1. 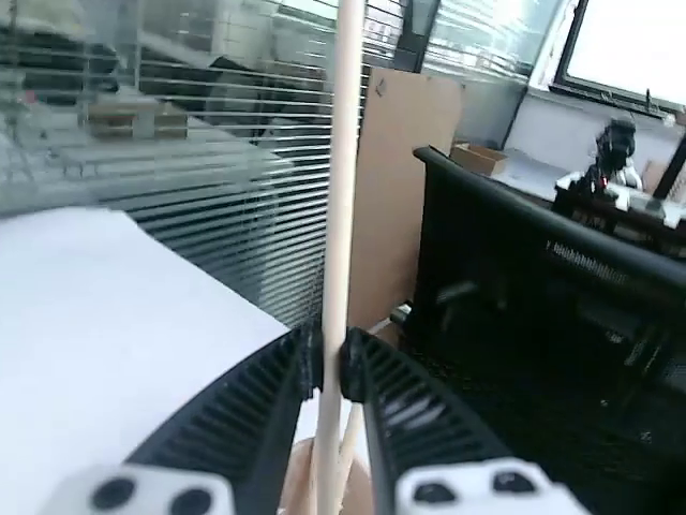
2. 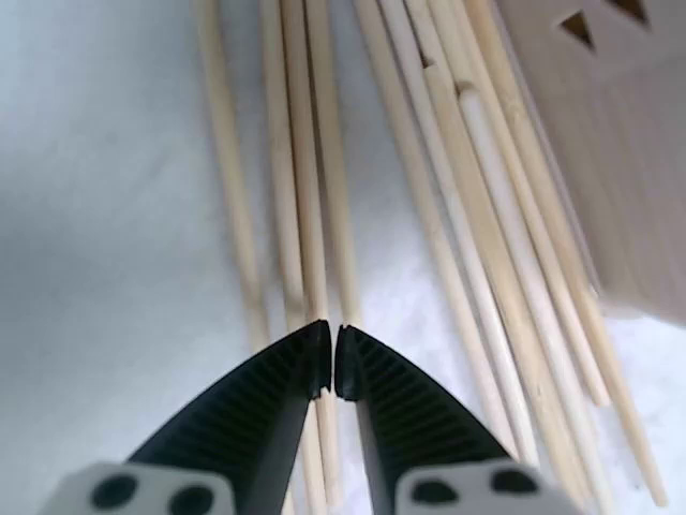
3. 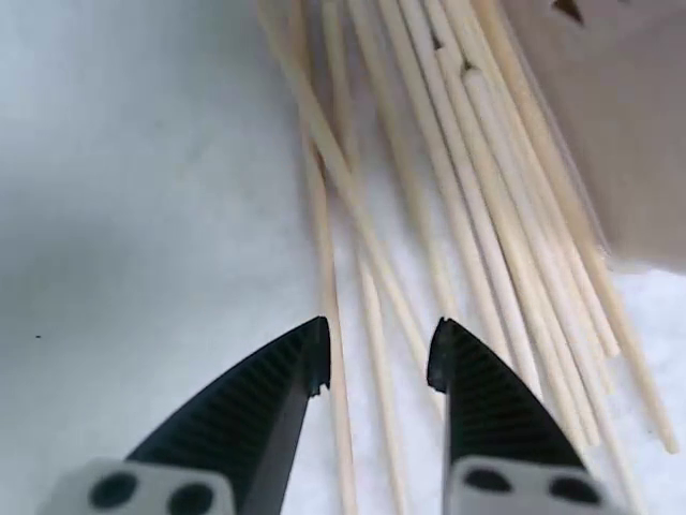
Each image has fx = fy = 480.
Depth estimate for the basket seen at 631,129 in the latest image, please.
Roughly 12.4 cm.
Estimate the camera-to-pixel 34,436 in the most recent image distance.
Roughly 14.9 cm.
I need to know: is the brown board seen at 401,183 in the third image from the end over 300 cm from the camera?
No.
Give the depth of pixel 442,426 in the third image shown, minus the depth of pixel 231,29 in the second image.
3.3 cm.
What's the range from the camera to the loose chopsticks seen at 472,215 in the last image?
Roughly 15.3 cm.
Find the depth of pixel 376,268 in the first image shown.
Roughly 128.1 cm.
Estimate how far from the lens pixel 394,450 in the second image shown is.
Roughly 8.6 cm.
